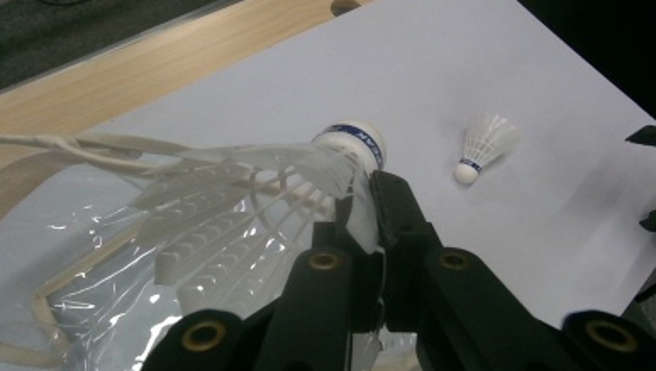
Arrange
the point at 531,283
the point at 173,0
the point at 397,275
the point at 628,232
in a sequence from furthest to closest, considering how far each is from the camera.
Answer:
the point at 173,0 → the point at 628,232 → the point at 531,283 → the point at 397,275

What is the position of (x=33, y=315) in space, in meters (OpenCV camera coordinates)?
(-0.245, 0.109, 0.308)

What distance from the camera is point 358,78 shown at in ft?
1.529

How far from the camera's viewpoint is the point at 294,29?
1.664ft

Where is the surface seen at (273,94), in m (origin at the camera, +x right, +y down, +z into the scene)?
(-0.064, -0.109, 0.436)

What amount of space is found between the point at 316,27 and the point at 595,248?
0.438m

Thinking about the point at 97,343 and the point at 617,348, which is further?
the point at 97,343

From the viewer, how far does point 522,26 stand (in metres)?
0.556

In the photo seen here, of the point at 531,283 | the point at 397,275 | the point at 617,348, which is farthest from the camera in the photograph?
the point at 531,283

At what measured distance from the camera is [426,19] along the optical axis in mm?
528

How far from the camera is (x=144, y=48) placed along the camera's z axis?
455mm

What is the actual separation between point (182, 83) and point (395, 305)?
43.5cm

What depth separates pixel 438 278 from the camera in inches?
2.65

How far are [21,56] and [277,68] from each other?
1.141m

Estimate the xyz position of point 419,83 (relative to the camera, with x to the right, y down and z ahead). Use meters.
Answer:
(0.120, -0.134, 0.480)

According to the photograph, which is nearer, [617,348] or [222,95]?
[617,348]

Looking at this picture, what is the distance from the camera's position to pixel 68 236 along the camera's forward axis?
341mm

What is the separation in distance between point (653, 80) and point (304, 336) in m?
0.791

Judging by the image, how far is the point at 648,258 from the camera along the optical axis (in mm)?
428

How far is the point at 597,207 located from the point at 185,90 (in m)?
0.513

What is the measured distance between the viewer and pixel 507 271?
1.303 ft

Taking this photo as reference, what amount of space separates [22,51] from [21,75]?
3.54 inches

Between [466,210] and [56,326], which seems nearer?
[56,326]
